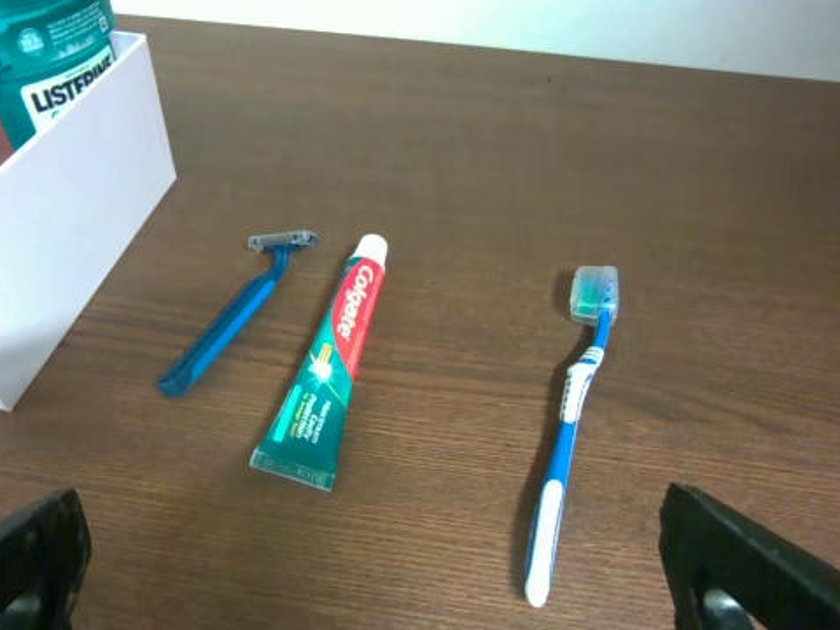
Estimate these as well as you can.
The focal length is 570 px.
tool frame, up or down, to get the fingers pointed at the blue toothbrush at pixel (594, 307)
down
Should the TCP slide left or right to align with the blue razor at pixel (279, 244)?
left
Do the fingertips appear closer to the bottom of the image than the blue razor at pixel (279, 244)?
yes
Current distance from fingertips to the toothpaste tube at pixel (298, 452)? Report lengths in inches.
approx. 6 in
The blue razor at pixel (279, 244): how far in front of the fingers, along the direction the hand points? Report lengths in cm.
approx. 25 cm
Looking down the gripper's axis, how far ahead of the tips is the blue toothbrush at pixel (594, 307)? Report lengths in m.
approx. 0.20 m
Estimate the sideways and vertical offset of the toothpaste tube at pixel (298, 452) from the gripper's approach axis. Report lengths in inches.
left: 1 in / down: 3 in
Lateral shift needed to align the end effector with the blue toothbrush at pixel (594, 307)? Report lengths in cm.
right: 12 cm
